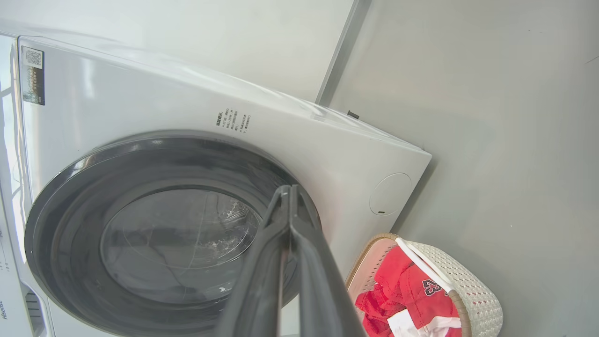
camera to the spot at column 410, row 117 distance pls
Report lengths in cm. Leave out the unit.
63.3
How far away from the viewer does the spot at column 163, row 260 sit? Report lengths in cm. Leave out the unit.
47.4
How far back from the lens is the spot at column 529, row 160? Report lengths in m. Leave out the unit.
0.371
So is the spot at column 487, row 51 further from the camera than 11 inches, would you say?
yes
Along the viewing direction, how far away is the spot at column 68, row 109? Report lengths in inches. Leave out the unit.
11.8
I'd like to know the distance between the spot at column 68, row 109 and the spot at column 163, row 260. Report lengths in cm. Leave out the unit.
31.5
